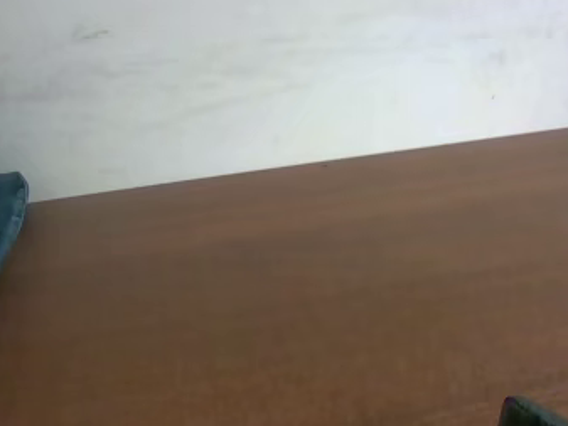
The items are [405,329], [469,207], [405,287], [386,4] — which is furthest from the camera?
[386,4]

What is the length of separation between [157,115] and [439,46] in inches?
12.69

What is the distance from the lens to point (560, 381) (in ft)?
1.125

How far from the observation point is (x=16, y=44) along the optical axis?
53.1 cm

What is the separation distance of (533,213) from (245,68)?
32.1cm

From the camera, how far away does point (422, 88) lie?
653mm

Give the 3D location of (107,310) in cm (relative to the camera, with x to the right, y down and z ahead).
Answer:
(-14.1, 7.7, 42.0)

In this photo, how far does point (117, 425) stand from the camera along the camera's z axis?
0.318m

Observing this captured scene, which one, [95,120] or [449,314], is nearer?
[449,314]

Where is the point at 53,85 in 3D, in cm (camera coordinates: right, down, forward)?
(-24.1, -13.3, 55.5)

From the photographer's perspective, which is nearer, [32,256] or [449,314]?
[449,314]

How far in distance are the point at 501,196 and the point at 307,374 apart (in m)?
0.316

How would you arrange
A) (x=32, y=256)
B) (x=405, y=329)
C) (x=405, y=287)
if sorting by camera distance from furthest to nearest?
(x=32, y=256) → (x=405, y=287) → (x=405, y=329)

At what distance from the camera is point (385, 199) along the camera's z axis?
57.1 centimetres

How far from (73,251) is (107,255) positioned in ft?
0.123

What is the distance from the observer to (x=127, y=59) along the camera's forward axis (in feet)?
1.843

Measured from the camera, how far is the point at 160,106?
1.938 ft

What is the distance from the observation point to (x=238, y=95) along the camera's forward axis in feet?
1.986

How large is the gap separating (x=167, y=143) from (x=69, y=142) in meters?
0.106

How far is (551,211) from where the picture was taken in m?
0.533

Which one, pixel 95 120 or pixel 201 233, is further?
pixel 95 120

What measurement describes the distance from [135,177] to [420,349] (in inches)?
15.14

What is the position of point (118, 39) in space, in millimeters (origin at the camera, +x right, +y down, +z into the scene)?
(-169, -176, 551)
